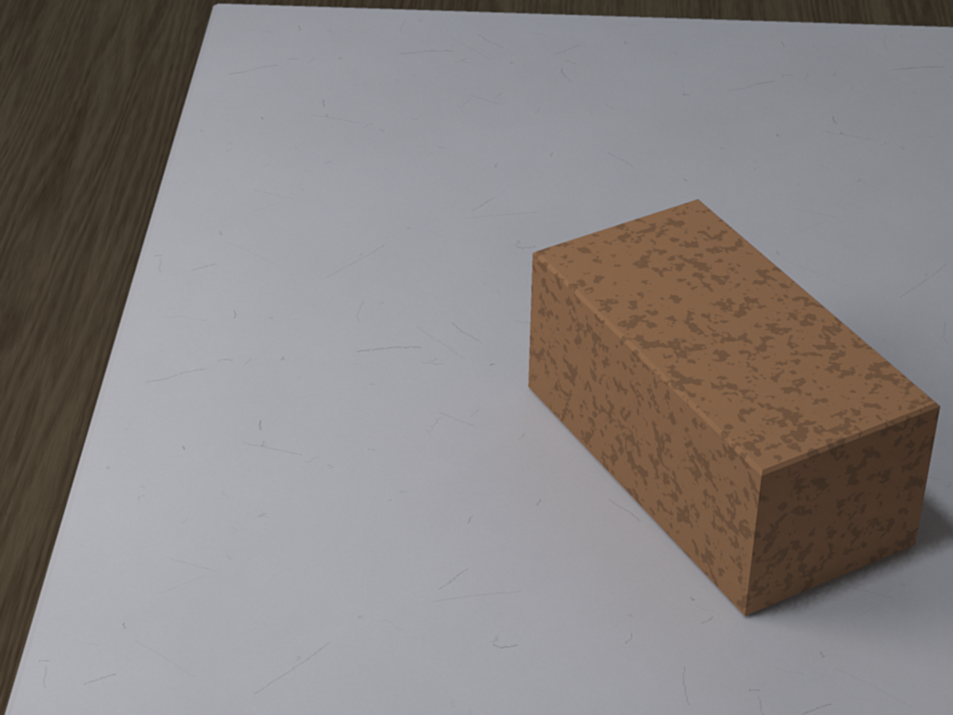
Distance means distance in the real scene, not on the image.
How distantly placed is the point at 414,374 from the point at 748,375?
10.3cm

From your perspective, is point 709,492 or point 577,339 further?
point 577,339

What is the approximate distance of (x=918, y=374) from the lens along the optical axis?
0.563 metres

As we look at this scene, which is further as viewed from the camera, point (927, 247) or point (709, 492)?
point (927, 247)

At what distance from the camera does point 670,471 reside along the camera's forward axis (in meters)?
0.501

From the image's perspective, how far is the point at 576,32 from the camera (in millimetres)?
703

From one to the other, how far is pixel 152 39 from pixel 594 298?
1.901m

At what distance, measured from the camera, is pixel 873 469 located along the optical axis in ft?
1.591

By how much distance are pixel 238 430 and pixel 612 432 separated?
9.4 centimetres

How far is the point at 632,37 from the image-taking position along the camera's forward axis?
0.701 meters

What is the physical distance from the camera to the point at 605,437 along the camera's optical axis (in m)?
0.525

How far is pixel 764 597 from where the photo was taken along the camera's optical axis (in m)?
0.491

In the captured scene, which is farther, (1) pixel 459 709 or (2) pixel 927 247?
(2) pixel 927 247

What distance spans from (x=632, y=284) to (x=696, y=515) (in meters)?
0.059

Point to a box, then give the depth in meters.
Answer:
(729,403), 0.484 meters

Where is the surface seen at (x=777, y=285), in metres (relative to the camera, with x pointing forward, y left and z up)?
(0.519, -0.072, 0.017)

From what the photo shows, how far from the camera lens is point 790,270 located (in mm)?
599

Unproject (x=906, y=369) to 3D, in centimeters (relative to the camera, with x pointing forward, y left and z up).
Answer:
(56.4, -11.1, -0.3)
